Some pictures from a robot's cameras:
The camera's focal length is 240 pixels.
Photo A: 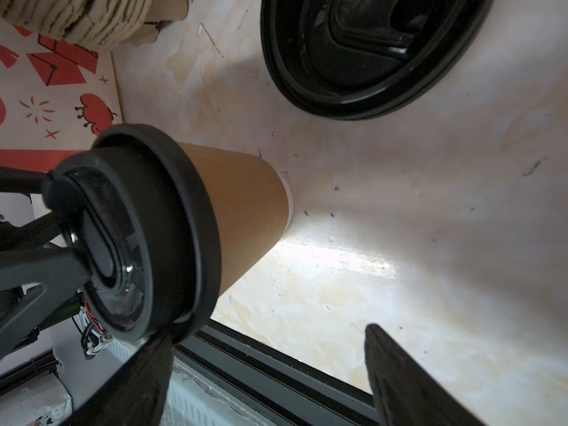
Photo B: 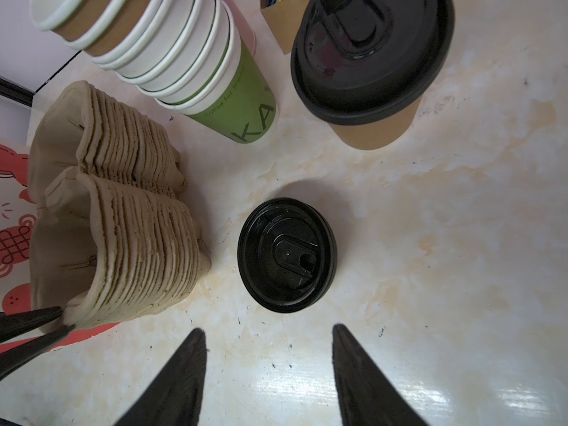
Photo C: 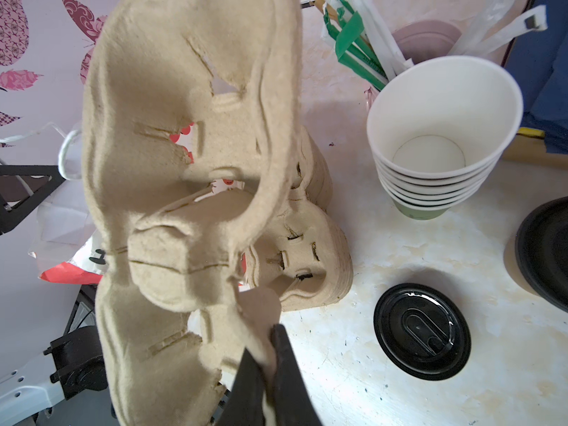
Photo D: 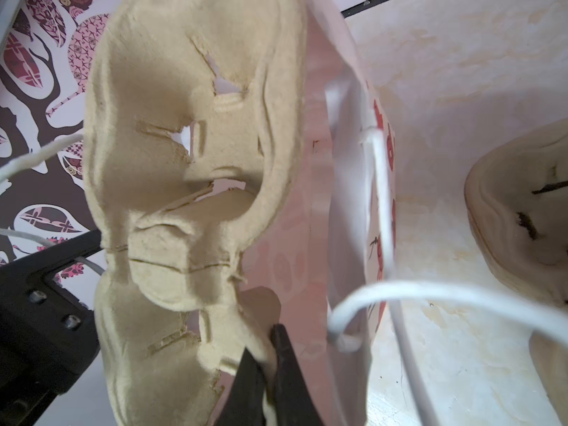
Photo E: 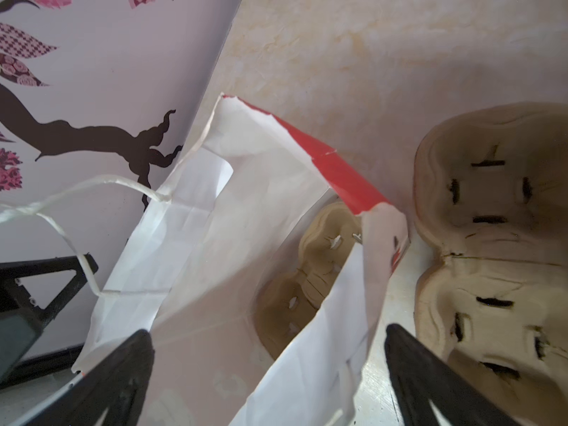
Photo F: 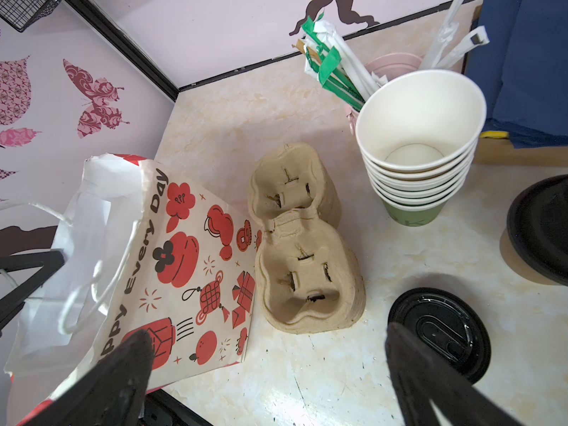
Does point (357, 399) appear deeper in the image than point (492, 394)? Yes.
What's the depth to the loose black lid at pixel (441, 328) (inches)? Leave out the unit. 11.2
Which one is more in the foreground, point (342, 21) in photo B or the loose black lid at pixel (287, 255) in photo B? point (342, 21) in photo B
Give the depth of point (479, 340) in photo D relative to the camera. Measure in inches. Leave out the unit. 10.5
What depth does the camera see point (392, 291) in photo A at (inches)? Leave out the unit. 5.6
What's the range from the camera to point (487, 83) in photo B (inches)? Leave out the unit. 7.7
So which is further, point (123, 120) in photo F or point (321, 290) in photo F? point (123, 120) in photo F
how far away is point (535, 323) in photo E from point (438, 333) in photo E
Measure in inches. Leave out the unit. 2.8
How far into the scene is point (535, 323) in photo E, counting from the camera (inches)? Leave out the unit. 7.4
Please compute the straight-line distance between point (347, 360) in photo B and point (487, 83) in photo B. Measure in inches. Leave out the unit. 8.9
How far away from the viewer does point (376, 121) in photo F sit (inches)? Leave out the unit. 9.1
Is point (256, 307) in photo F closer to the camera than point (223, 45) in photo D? No.
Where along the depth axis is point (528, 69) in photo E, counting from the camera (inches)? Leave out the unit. 11.2
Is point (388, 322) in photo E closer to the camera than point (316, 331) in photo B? No.
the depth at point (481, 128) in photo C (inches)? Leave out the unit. 7.1
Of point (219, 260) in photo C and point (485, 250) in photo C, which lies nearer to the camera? point (219, 260) in photo C
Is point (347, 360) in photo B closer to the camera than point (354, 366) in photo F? Yes.
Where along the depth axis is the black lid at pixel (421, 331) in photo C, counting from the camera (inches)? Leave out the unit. 11.4
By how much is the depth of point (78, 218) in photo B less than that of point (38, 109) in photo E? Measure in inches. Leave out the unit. 6.5
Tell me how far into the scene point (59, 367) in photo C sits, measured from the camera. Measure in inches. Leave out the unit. 13.7
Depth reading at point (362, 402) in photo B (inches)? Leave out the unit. 2.9
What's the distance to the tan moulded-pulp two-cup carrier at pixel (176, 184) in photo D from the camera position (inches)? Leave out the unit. 5.0
